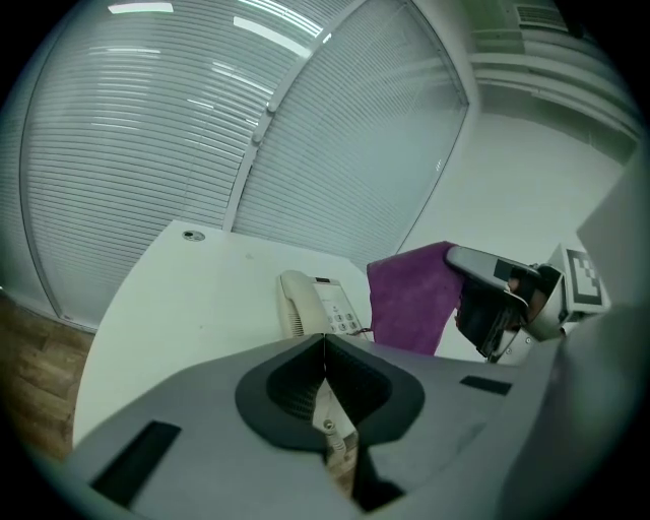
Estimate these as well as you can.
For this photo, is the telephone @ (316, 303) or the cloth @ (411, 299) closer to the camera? the cloth
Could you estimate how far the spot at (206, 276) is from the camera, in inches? 10.8 inches
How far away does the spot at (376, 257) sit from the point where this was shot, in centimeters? 104.0 centimeters
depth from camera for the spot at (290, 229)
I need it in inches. 24.9 inches
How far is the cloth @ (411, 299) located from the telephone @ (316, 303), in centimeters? 15.1 centimeters
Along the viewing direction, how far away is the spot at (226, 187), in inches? 16.6 inches
